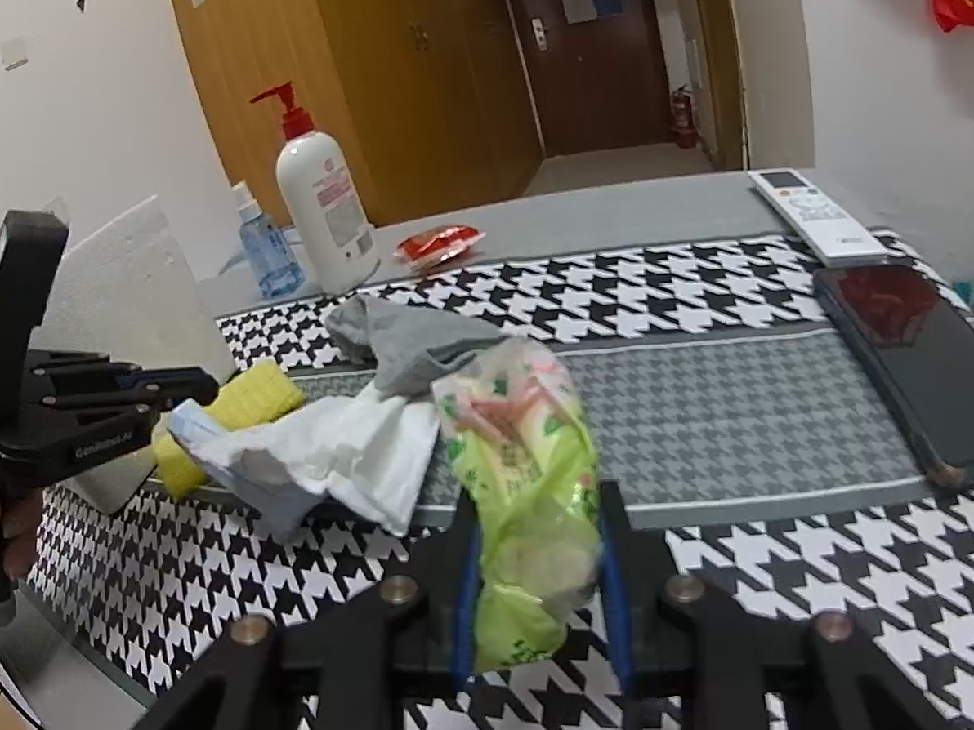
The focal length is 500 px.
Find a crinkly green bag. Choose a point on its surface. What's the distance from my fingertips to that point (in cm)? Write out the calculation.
Where the fingertips would meet: at (543, 504), depth ≈ 12.9 cm
Crinkly green bag: at (522, 453), depth ≈ 11.6 cm
Ahead = object depth − fingertip depth = 11.6 − 12.9 = -1.3 cm
Right of the fingertips ≈ -0.5 cm
Down from the fingertips ≈ -1.6 cm
Straight-line distance = √(ahead² + right² + down²) = √((-1.3)² + (-0.5)² + (-1.6)²) = 2.1 cm
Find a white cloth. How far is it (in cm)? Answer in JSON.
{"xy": [364, 450], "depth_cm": 18.0}
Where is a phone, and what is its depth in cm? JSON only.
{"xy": [895, 313], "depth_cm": 21.9}
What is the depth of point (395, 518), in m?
0.18
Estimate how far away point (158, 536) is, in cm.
22.1
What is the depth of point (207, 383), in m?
0.24
